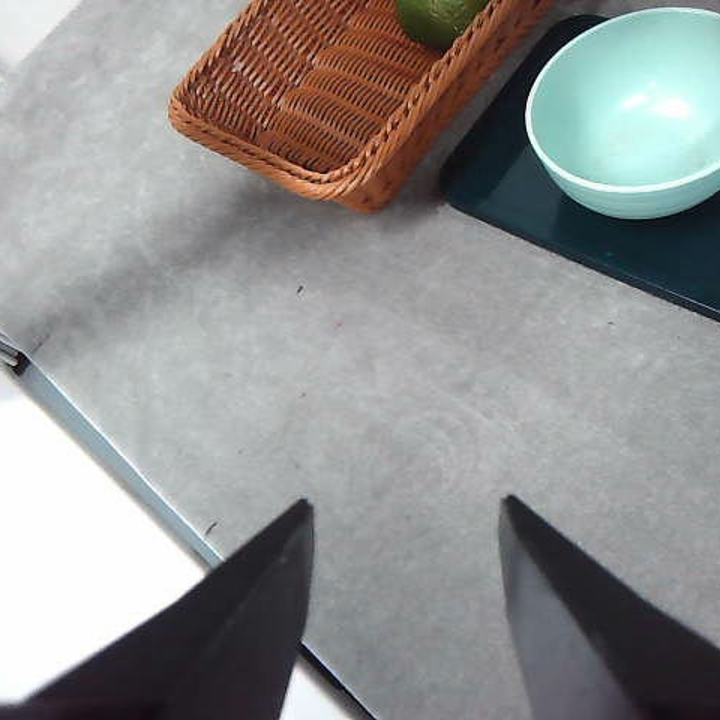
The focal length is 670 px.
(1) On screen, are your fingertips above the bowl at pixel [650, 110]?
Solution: No.
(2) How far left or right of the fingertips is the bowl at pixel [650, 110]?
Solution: My estimate is 143 mm to the right.
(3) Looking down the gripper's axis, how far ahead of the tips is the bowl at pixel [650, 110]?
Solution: 315 mm from the fingertips.
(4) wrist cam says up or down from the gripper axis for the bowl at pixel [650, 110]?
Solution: Direction: up.
